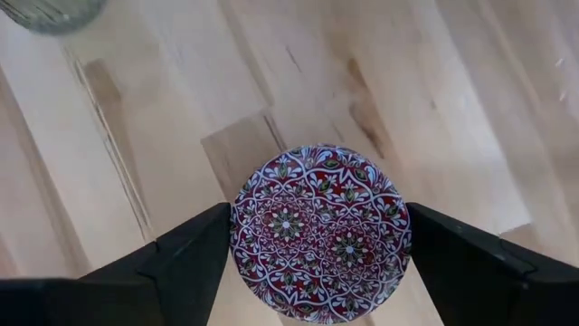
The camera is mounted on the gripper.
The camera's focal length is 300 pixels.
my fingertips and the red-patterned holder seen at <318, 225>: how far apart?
approx. 13 millimetres

